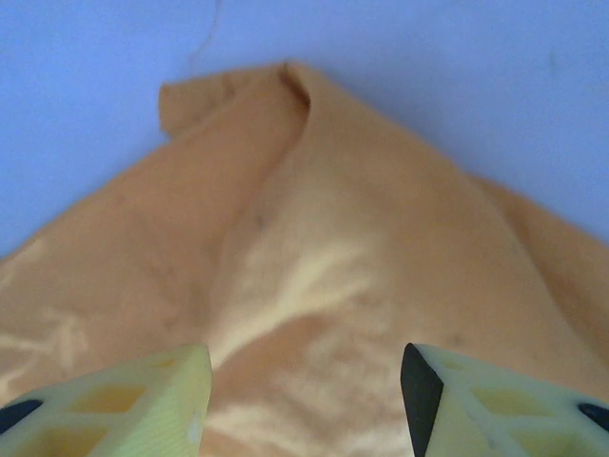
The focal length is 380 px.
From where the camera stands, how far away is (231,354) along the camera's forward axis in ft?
0.608

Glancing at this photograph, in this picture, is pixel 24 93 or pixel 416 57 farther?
pixel 24 93

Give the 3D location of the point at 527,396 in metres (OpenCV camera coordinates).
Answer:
(0.041, 0.031, 0.067)

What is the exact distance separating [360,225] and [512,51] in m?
0.076

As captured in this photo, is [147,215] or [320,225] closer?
[320,225]

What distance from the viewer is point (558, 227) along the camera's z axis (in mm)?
136

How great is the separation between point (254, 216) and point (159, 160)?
2.25 inches

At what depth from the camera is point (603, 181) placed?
0.417ft

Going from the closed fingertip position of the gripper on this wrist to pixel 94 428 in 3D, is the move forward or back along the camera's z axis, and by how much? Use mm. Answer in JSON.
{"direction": "back", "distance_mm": 36}

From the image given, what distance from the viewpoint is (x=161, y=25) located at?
142 millimetres

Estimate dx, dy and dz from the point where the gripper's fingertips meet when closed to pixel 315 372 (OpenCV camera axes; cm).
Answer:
(0.5, 3.8, 9.1)

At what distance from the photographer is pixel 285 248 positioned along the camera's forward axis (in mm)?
136

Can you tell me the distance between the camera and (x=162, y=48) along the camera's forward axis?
0.145 metres

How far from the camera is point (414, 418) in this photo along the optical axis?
0.085m

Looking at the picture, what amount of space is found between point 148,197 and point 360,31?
0.371 feet

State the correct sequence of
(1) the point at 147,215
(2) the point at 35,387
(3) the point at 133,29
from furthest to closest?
1. (2) the point at 35,387
2. (1) the point at 147,215
3. (3) the point at 133,29

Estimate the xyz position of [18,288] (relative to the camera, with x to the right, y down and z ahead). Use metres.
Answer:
(-0.161, 0.034, 0.210)

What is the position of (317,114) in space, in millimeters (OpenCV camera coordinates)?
(5, -39, 130)

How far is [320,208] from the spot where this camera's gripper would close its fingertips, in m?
0.057

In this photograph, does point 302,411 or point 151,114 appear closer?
point 151,114

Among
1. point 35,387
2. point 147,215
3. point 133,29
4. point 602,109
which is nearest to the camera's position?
point 602,109

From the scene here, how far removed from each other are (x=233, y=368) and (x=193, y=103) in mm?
130

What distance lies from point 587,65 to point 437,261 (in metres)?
0.081

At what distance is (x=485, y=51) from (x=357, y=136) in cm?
4.9

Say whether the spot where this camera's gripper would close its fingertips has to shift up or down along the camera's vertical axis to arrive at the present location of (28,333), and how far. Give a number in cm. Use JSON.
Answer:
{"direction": "down", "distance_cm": 3.0}

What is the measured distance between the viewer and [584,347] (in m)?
0.149

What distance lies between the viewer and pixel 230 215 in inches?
6.46
